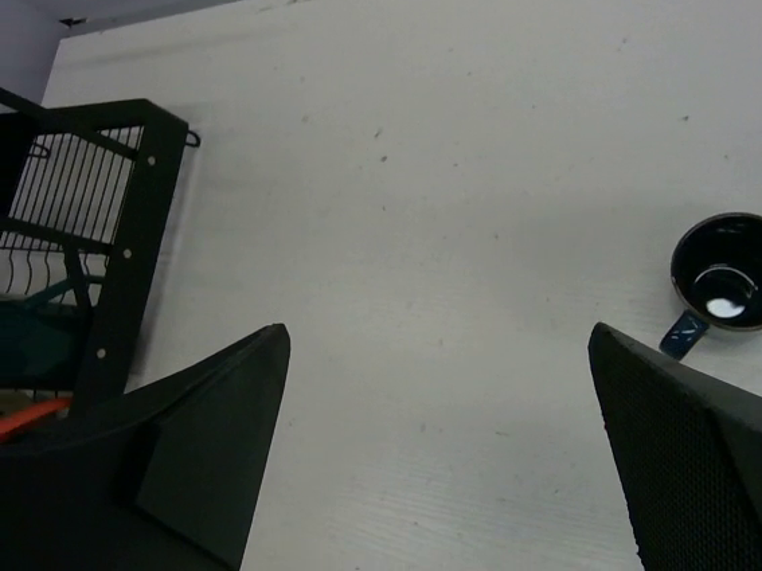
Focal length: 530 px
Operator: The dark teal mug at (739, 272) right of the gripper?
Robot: yes
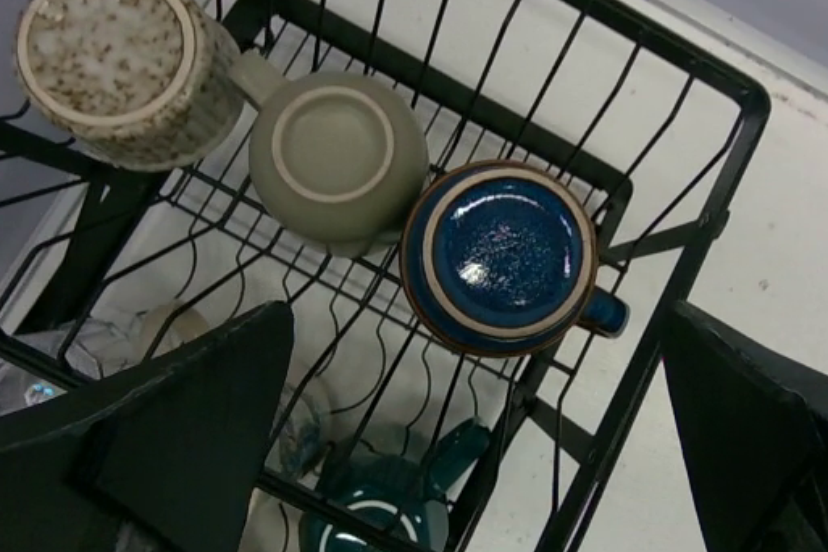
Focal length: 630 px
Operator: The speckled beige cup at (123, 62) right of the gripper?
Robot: no
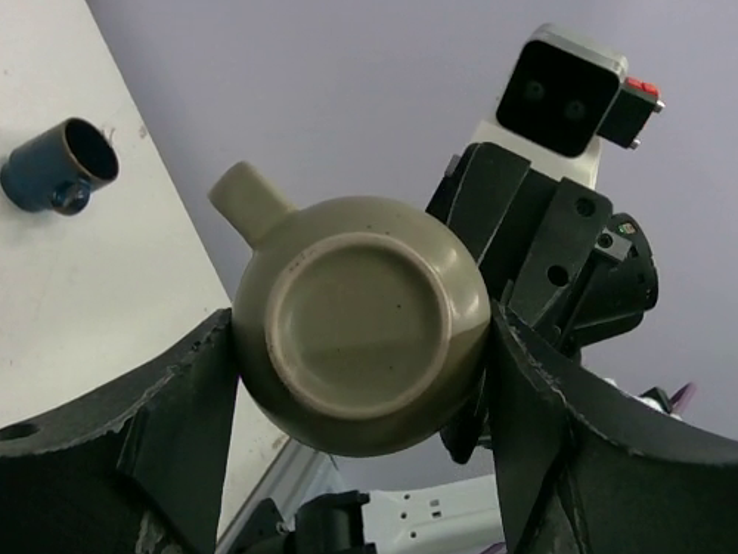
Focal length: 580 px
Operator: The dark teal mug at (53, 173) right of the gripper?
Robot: no
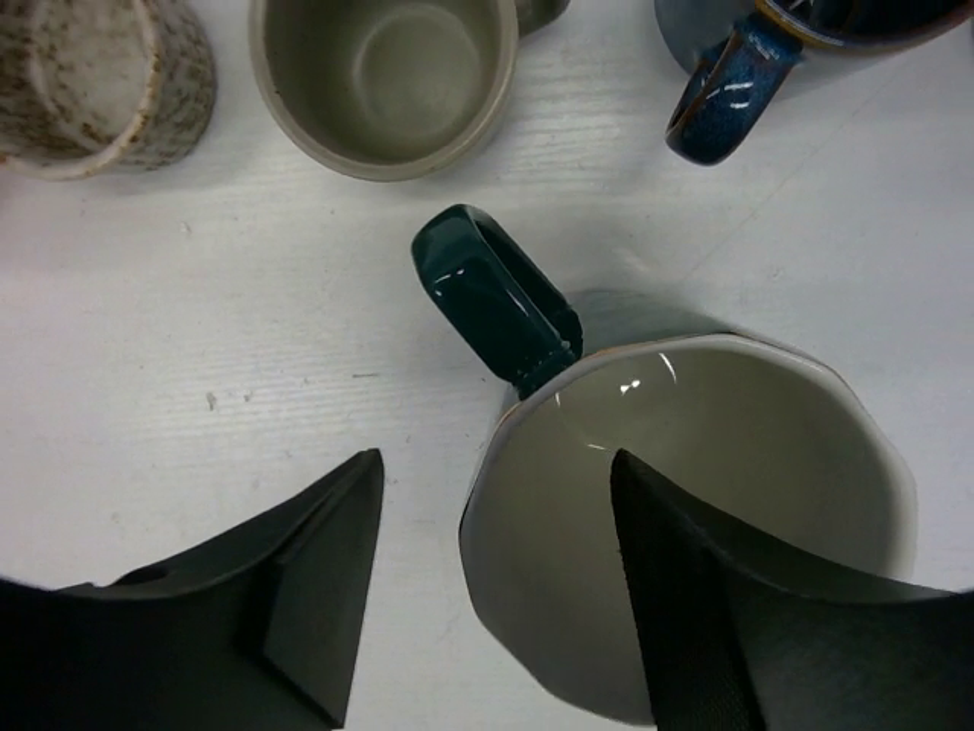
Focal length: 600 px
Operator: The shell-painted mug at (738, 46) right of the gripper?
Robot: yes
